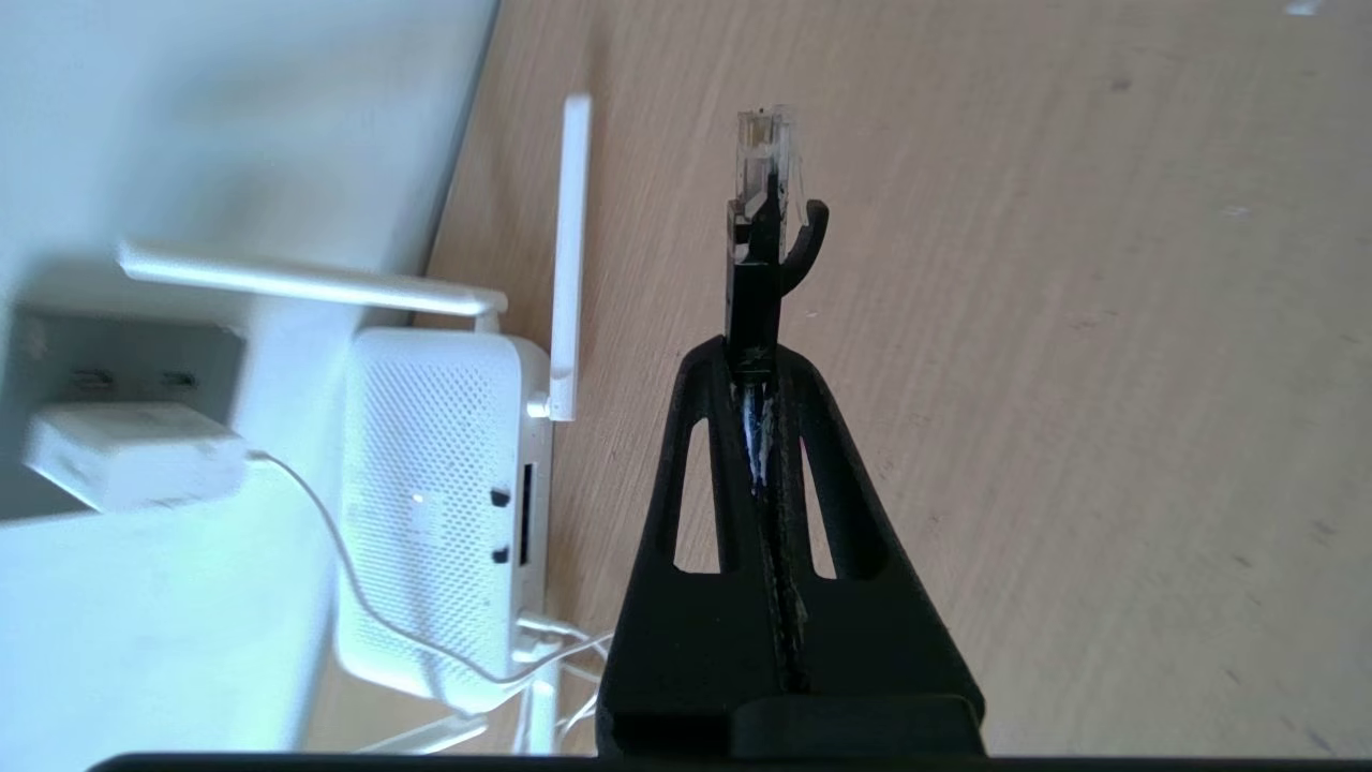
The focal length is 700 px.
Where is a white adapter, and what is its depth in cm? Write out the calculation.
Pixel: (129, 465)
Opposite edges: (135, 402), (135, 509)
Span in pixels = 509 - 402 = 107 px
Actual span ≈ 4.6 cm
Depth = focal length · actual span / span in pixels = 700 · 4.6 / 107 = 30.1 cm
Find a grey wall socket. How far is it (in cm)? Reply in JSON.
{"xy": [118, 349], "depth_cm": 29.0}
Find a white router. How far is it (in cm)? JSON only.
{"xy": [445, 505], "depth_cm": 37.5}
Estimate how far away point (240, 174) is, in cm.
31.0
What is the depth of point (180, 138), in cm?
28.4
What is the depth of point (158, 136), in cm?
27.7
